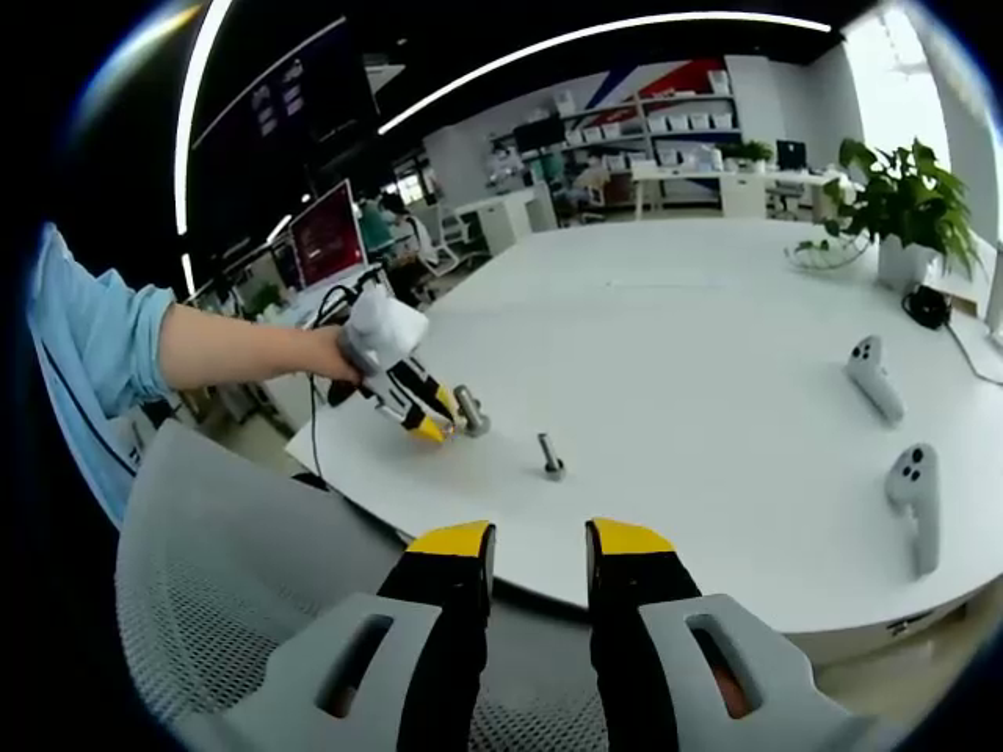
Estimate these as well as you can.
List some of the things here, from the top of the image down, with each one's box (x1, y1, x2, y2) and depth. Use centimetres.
black computer monitor: [514, 116, 566, 154]; 313.1 cm
white cabinet: [719, 174, 766, 219]; 201.3 cm
red screen monitor: [291, 180, 367, 287]; 74.4 cm
white office chair: [580, 183, 607, 224]; 413.0 cm
white office chair: [437, 202, 470, 246]; 379.4 cm
white vr controller: [339, 285, 429, 378]; 28.8 cm
metal bolt: [454, 385, 491, 437]; 41.1 cm
metal bolt: [538, 432, 566, 481]; 32.3 cm

